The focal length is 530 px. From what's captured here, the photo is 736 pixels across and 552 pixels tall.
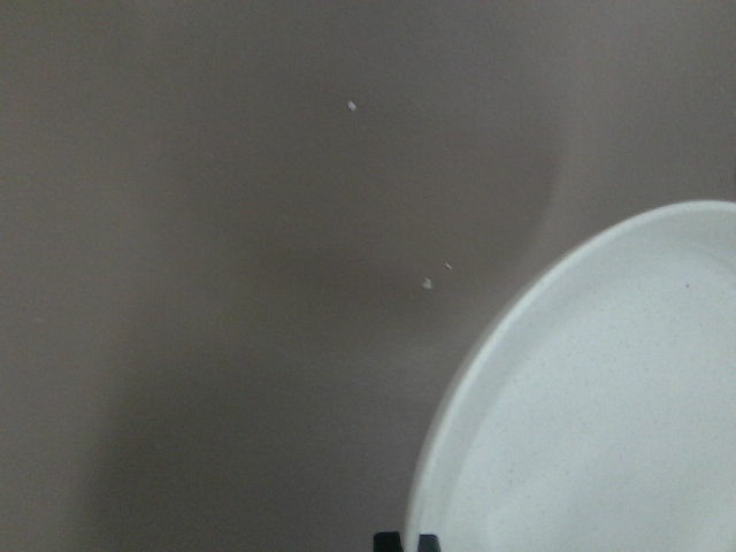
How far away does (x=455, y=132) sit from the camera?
24.4cm

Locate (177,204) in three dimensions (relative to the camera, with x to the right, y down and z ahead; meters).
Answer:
(-0.081, -0.032, 0.227)

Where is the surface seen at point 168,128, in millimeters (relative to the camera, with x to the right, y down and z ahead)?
(-82, -62, 219)

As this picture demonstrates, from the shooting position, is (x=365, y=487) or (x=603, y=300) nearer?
(x=603, y=300)

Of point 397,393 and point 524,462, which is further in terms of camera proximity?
point 397,393

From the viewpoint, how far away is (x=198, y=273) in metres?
0.235

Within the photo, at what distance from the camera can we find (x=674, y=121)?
0.866 ft

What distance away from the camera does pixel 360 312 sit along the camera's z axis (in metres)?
0.253

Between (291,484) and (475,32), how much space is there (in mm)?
228

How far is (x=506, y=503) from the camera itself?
17.5 centimetres

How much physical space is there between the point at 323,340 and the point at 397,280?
0.148 ft

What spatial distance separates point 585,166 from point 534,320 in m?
0.123

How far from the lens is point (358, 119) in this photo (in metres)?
0.234

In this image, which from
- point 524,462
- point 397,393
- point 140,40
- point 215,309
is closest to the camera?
point 524,462

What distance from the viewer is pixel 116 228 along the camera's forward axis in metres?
0.224

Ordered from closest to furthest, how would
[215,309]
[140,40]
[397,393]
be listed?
[140,40] → [215,309] → [397,393]

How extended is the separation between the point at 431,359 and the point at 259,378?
0.276 feet

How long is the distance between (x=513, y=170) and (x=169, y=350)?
0.179 meters

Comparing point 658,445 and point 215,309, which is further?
point 215,309

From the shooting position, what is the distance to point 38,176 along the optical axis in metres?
0.214

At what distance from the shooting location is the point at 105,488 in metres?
0.246

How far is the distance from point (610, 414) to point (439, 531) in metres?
0.072

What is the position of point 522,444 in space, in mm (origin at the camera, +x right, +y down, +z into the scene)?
(51, 55, 177)
